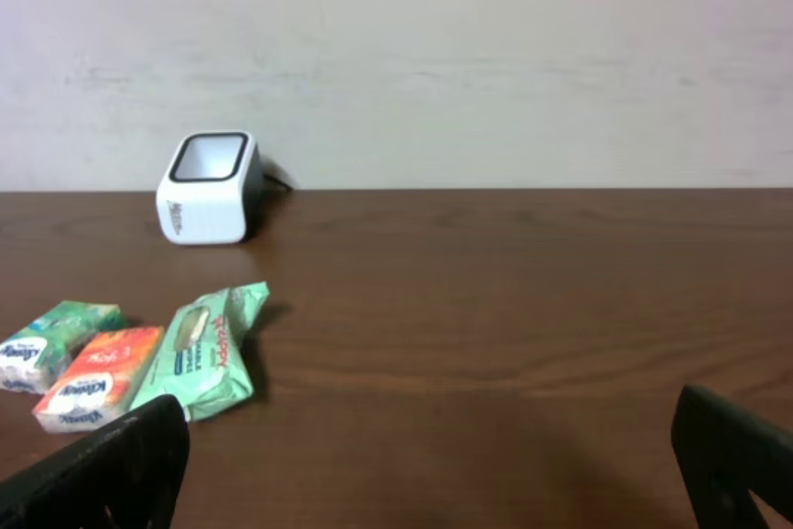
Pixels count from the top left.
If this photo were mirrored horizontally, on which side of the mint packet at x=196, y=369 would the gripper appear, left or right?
Left
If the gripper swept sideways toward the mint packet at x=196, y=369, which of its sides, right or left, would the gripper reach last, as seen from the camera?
Left
